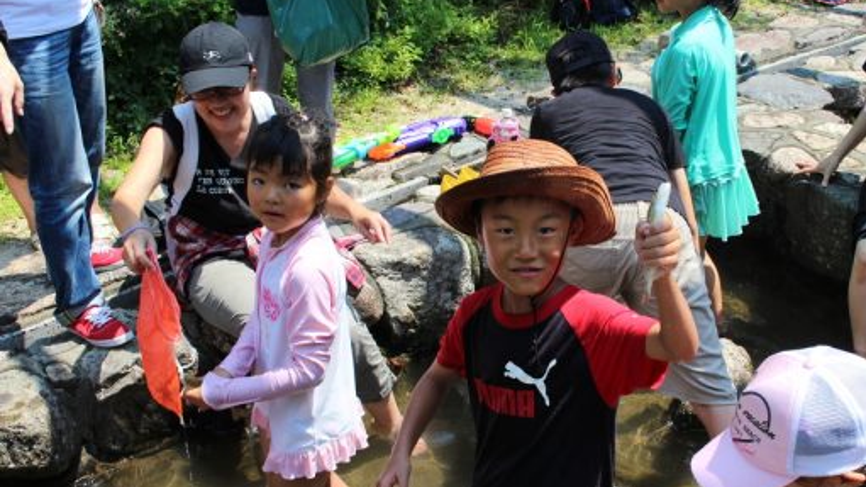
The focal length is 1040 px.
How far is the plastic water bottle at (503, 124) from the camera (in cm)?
480.5
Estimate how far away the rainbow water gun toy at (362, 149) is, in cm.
547.7
